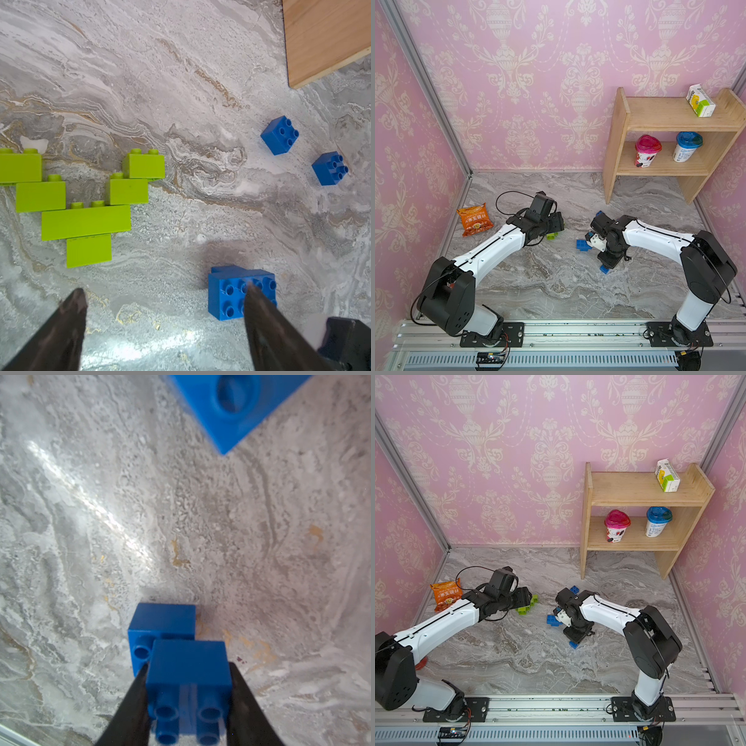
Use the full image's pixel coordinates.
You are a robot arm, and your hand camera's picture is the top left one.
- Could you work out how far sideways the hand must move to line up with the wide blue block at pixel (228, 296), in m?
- Looks like 0.054 m right.
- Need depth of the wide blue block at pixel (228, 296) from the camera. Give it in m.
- The depth is 0.204 m.
